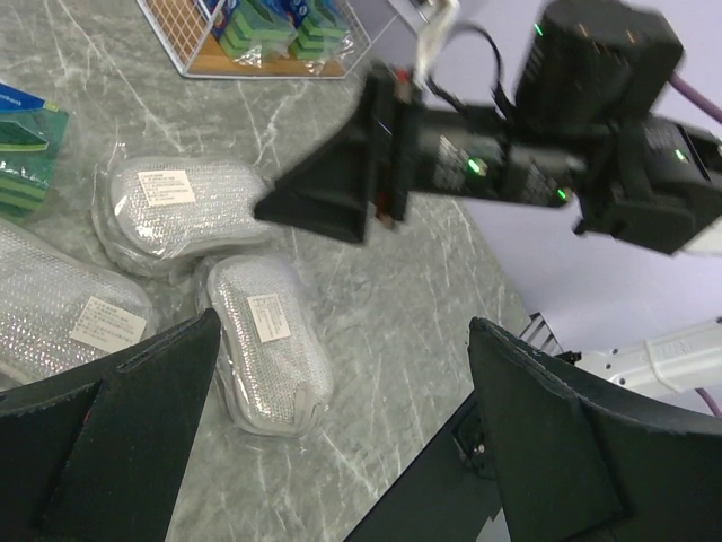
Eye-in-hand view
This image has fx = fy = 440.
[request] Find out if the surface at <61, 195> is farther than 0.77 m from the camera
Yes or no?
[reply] No.
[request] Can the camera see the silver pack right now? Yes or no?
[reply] Yes.
